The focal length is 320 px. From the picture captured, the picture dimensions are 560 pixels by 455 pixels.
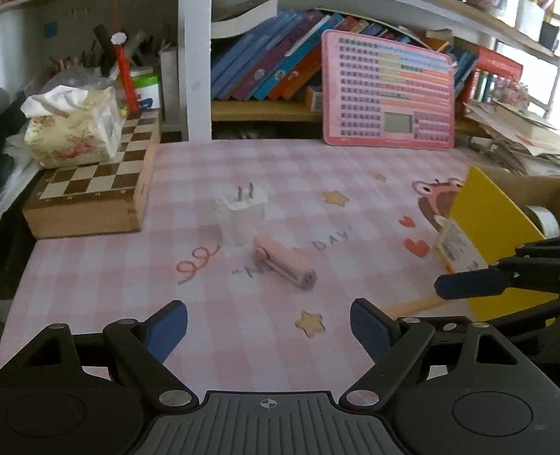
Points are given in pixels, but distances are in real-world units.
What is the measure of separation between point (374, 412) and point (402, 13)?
86.0 centimetres

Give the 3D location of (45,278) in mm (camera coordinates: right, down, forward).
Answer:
(-246, 54, 267)

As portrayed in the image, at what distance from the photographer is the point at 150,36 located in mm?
590

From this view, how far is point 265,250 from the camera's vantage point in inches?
12.20

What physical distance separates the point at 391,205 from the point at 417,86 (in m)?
0.315

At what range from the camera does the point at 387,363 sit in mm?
73

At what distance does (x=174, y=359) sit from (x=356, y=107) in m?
0.504

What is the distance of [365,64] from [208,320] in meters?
0.515

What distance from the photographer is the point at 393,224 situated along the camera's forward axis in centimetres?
39.2

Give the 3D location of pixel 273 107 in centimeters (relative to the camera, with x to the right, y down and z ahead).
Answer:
(-1.1, -22.6, 57.3)

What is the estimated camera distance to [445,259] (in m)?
0.346

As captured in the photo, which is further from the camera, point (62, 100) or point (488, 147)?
point (488, 147)

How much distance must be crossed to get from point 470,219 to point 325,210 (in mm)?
180

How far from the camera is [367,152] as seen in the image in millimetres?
550

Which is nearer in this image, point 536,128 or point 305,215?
point 305,215

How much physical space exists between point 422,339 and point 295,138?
0.571 m

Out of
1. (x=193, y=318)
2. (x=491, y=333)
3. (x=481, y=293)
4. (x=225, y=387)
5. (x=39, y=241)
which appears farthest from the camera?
(x=39, y=241)

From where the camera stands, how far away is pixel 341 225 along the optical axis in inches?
14.95

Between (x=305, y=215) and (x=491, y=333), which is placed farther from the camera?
(x=305, y=215)

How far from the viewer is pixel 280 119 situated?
562 millimetres

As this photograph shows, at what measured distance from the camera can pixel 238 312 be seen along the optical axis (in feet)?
0.895

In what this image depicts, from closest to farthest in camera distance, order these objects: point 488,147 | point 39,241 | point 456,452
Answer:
point 456,452 < point 39,241 < point 488,147

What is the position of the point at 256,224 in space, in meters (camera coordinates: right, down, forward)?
(-0.024, -0.003, 0.326)
